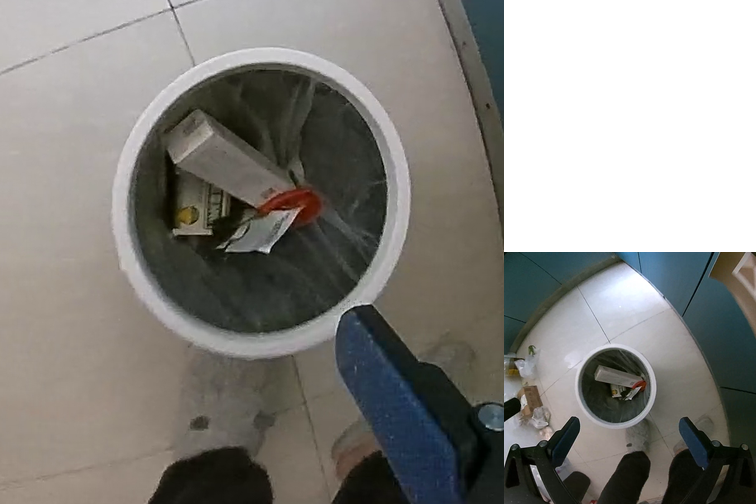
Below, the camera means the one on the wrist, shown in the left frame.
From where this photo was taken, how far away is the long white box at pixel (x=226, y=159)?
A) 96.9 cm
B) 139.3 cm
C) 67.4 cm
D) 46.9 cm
D
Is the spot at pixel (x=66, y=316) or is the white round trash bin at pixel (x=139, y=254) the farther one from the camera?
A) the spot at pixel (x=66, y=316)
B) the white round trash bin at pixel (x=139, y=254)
A
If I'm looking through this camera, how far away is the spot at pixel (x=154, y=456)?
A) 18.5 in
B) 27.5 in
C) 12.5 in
B
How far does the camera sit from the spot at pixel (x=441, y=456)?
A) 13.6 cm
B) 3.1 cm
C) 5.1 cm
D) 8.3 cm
D
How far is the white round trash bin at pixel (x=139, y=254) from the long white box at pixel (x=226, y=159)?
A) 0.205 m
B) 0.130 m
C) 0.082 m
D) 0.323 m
B
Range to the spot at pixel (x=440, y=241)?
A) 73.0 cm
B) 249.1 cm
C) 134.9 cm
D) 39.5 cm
A
